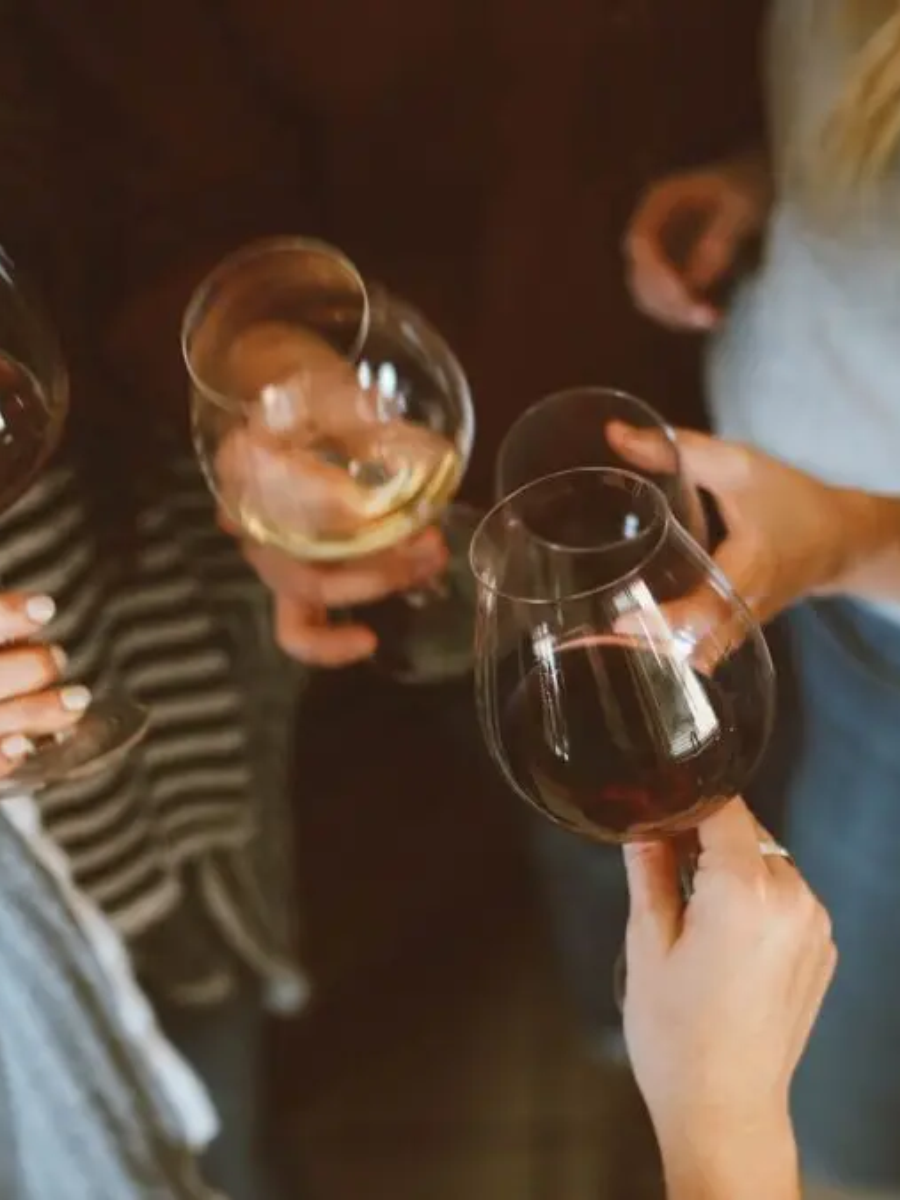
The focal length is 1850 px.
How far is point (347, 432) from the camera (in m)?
0.794
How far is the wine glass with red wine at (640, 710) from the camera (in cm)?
60.4
